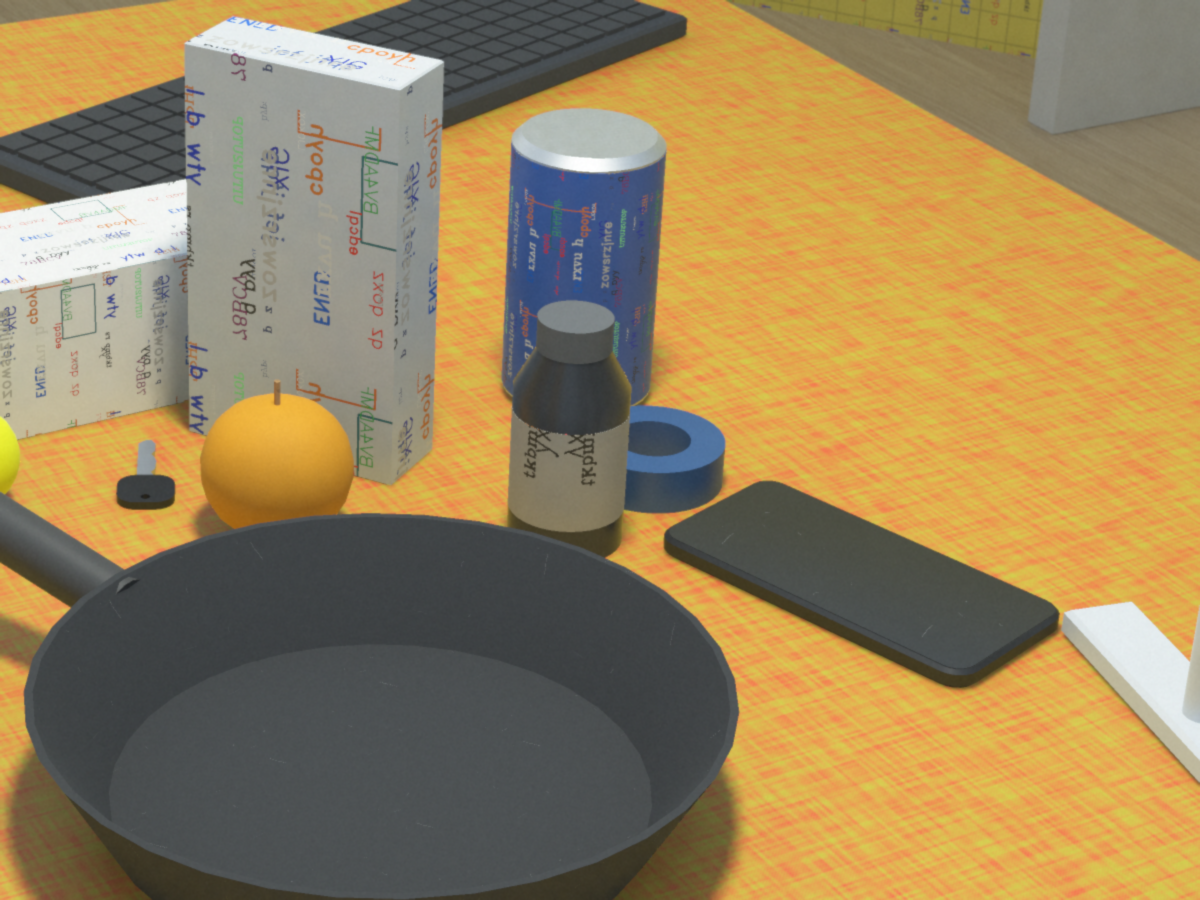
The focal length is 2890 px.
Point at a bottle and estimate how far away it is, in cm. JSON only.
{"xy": [570, 431], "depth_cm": 111.8}
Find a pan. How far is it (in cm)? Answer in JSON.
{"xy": [370, 709], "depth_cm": 103.8}
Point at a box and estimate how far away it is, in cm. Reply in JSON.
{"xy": [314, 232], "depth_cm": 115.9}
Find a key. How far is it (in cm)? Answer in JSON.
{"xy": [145, 484], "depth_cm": 117.8}
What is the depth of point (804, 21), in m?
4.100
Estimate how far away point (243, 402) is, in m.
1.140
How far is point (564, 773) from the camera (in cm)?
100.8
